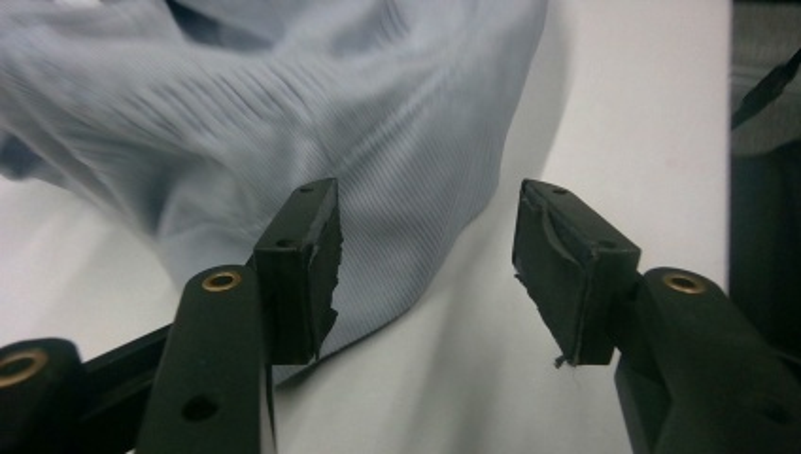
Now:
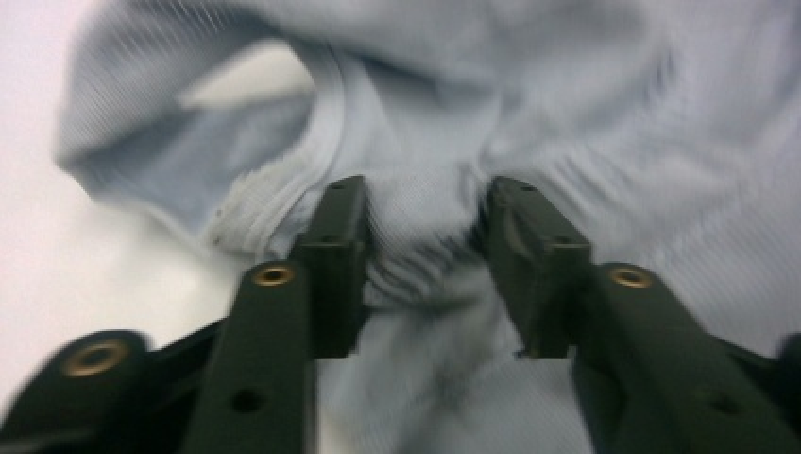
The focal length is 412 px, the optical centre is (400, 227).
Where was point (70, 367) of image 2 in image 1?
on the gripper
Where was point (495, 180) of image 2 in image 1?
moved
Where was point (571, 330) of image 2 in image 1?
on the gripper
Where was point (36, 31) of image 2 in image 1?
out of view
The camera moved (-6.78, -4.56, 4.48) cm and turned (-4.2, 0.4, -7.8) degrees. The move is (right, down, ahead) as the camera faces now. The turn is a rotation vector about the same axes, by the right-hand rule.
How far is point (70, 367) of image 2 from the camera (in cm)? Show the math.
Match in image 1: it moves with the camera, so can't triangulate
Estimated depth ≈ 5.7 cm
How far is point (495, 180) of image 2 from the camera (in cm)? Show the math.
Match in image 1: it moved, so can't triangulate
Estimated depth ≈ 11.0 cm
